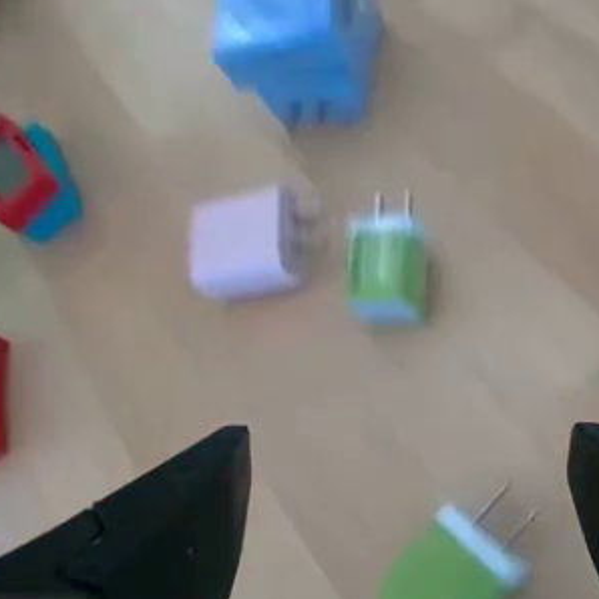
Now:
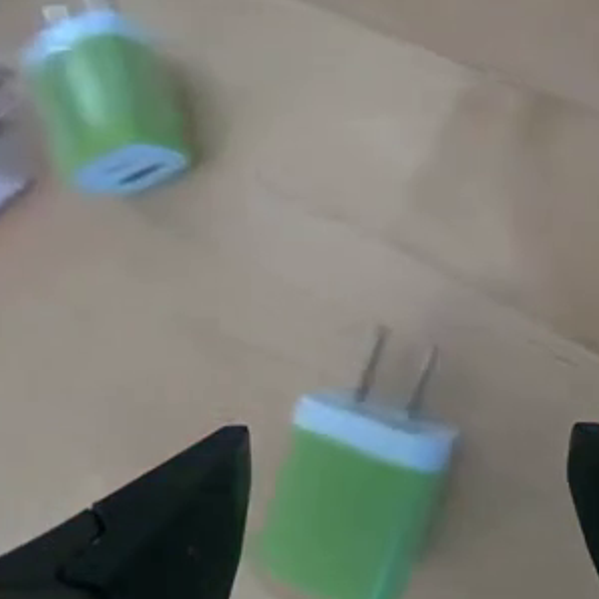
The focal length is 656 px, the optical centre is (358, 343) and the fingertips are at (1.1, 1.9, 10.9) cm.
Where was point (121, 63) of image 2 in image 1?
[409, 253]
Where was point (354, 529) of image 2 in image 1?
out of view
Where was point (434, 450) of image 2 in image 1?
[514, 574]
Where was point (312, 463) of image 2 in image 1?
[440, 548]
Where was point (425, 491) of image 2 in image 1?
[504, 596]
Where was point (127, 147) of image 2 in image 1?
[393, 304]
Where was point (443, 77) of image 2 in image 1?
out of view
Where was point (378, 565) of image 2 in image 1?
out of view
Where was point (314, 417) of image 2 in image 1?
[449, 519]
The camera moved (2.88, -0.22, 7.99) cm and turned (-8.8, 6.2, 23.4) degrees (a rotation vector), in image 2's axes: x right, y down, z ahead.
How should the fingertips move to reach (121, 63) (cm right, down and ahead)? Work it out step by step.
In image 1: (409, 253)
Lens distortion: small
Without the rotation = (409, 253) rotated by (8.8, -6.2, -23.4) degrees = (278, 151)
Parallax in x = 278 - 121 = 157 px
Pixels from centre = 278 - 358 = -80 px
Depth = (focal length · move right - pixels from centre · move ahead) / parallax = (656 · 2.88 - (-80) · 7.99) / 157 = (1889.28 - (-639.2)) / 157 = 2528.48 / 157 = 16.1 cm
Right of the camera = (x - centre x) · depth / focal length = (121 - 358) · 16.1 / 656 = -5.8 cm
Down from the camera = (y - centre y) · depth / focal length = (63 - 343) · 16.1 / 656 = -6.9 cm
From the fingertips = (right, down, depth) - fingertips = (-5.8, -6.9, 16.1) - (1.1, 1.9, 10.9) = (-6.9, -8.8, 5.2) cm
If I closed now, would that point be between the fingertips? no
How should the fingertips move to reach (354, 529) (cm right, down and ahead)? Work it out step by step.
In image 1: out of view, so can't triangulate
Depth ≈ 13.2 cm
Right of the camera = (x - centre x) · depth / focal length = (354 - 358) · 13.2 / 656 = -0.1 cm
Down from the camera = (y - centre y) · depth / focal length = (529 - 343) · 13.2 / 656 = 3.7 cm
From the fingertips = (right, down, depth) - fingertips = (-0.1, 3.7, 13.2) - (1.1, 1.9, 10.9) = (-1.2, 1.8, 2.3) cm
If I closed now, would that point be between the fingertips? no
